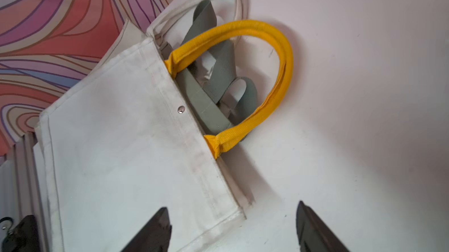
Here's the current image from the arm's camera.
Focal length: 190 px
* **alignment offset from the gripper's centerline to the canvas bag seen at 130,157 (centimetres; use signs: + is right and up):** [-15.4, -9.2]
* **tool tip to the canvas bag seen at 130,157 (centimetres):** 23.5
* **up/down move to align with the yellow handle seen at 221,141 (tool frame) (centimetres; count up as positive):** -5.5
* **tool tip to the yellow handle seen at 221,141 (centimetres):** 14.9
